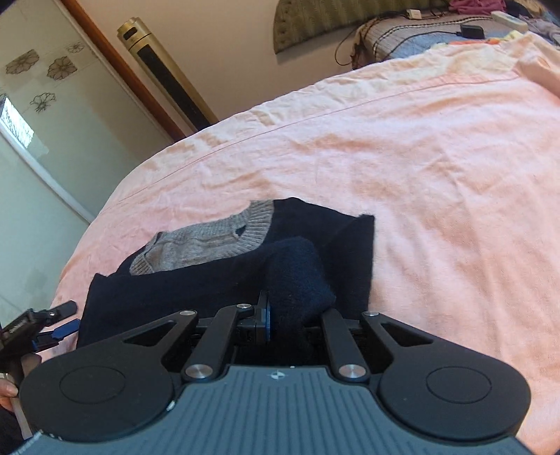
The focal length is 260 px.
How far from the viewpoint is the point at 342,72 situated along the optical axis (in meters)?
1.000

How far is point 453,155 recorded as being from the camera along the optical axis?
17.4 centimetres

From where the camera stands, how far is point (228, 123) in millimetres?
496

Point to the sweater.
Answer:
(209,279)

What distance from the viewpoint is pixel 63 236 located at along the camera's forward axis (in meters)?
0.714

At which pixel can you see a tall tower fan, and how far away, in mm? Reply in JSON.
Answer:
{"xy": [164, 73], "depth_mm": 895}

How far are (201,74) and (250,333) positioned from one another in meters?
1.325

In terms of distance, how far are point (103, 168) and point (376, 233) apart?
1175mm

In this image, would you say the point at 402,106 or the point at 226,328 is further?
the point at 402,106

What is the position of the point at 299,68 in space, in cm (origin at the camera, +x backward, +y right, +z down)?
(-102.4, 10.6, -76.5)

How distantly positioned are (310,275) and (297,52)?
1182 millimetres

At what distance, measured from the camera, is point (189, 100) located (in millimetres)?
1005

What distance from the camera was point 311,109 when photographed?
13.83 inches

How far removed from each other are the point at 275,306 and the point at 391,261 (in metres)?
0.085

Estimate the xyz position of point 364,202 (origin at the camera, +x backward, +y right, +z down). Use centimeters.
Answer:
(-19.9, 7.0, -2.5)

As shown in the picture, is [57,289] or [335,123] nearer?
[335,123]

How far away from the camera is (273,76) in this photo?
3.510 feet

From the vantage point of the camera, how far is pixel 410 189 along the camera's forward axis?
0.596 feet

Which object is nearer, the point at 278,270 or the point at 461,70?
the point at 278,270
